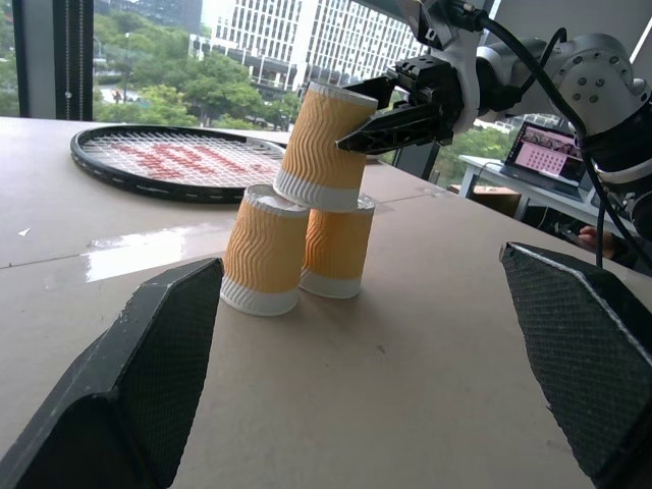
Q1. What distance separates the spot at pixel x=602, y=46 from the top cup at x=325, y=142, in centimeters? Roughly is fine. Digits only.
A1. 25

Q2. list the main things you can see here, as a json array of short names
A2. ["paper cups", "racket", "robot arm", "gripper fingers", "table", "laptop", "window", "trees", "buildings"]

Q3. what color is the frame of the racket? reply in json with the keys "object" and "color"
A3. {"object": "racket frame", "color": "black"}

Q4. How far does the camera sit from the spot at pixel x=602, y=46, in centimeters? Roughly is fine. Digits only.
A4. 33

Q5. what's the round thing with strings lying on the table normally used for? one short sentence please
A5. it's a racket, used for hitting a ball or shuttlecock back and forth in a game.

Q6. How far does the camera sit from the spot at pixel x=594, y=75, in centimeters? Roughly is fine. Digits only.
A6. 33

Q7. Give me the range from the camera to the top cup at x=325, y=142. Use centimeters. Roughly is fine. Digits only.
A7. 28

